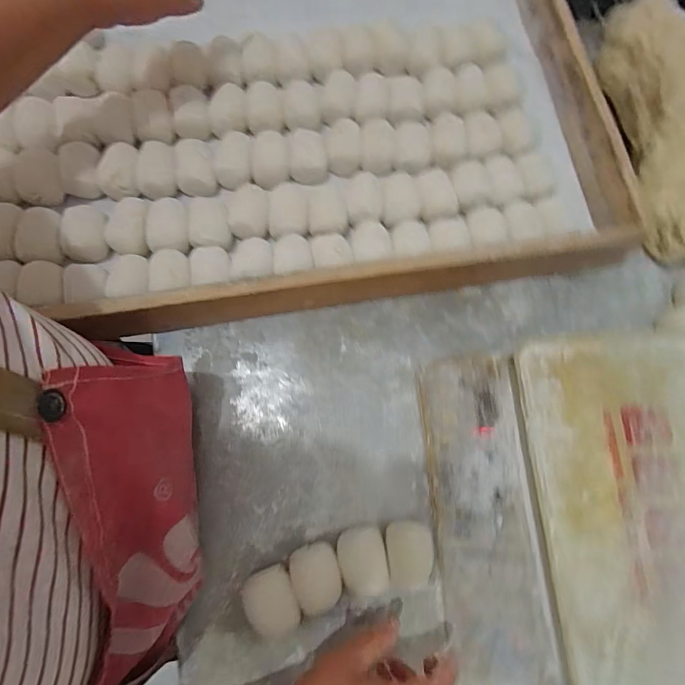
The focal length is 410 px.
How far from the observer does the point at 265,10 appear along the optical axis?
68.5 cm

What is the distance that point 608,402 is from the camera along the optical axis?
16.37 inches

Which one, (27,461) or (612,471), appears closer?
(27,461)

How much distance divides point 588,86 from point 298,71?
1.267 ft

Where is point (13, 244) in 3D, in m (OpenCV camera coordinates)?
(-0.372, -0.109, 0.462)

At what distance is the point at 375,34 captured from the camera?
0.612 metres

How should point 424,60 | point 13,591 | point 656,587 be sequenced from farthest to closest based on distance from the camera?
point 424,60 → point 656,587 → point 13,591

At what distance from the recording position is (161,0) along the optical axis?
0.424 metres

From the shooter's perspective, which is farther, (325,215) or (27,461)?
(325,215)

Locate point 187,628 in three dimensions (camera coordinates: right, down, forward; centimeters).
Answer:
(-16.1, 29.7, 40.1)

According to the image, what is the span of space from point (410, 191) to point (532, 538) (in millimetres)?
417

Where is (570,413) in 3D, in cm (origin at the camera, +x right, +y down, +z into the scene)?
(22.3, 7.2, 40.8)

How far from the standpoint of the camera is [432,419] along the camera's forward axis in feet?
1.563

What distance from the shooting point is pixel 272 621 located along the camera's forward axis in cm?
38.7

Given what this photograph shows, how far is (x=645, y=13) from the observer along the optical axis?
0.598 meters

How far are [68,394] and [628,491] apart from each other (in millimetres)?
473

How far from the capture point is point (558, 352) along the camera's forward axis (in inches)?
16.66

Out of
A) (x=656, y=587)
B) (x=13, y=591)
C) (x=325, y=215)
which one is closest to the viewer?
(x=13, y=591)

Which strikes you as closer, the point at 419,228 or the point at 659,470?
the point at 659,470

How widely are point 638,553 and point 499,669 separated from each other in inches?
6.67

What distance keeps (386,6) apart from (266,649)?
906 millimetres

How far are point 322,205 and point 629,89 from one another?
0.451 meters

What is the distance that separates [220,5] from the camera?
65.9 centimetres
